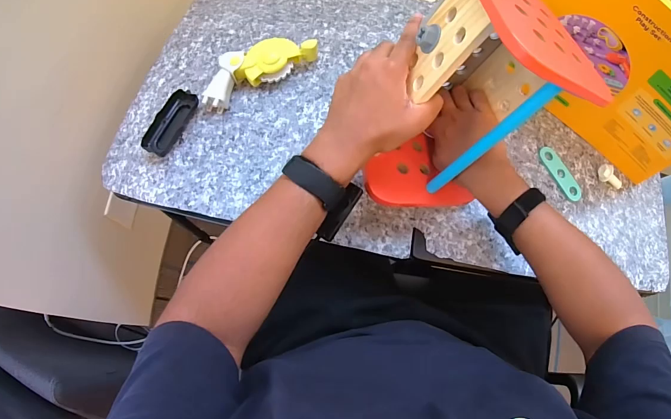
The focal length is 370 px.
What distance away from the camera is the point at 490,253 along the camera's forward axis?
1.503 ft

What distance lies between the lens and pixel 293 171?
0.340 m

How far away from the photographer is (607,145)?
0.488 m

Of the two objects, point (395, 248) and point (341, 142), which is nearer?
point (341, 142)

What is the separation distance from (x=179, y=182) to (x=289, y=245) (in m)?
0.246

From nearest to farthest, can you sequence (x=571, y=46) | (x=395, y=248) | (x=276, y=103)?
(x=571, y=46) → (x=395, y=248) → (x=276, y=103)

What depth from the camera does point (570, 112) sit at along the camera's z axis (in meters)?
0.501

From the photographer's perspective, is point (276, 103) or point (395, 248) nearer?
point (395, 248)

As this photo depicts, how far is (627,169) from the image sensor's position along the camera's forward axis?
0.484 m

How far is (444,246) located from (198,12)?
606mm

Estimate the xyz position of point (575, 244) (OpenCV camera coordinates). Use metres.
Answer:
(0.247, 0.038, 0.317)

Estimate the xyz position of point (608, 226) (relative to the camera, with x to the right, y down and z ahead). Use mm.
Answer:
(437, 30, 467)

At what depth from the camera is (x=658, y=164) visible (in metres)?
0.425

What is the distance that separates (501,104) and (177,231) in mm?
897

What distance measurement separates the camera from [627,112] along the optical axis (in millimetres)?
406

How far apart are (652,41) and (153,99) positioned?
745 mm

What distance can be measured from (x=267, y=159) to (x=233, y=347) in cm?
26.7

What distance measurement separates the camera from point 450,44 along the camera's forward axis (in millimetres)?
297

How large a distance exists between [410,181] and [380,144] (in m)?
0.097

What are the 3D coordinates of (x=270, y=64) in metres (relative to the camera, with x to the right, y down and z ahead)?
(-0.100, -0.214, 0.507)

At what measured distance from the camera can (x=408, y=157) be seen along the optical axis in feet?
1.456

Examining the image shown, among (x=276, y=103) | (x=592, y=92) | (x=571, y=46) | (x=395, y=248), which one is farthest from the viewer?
(x=276, y=103)
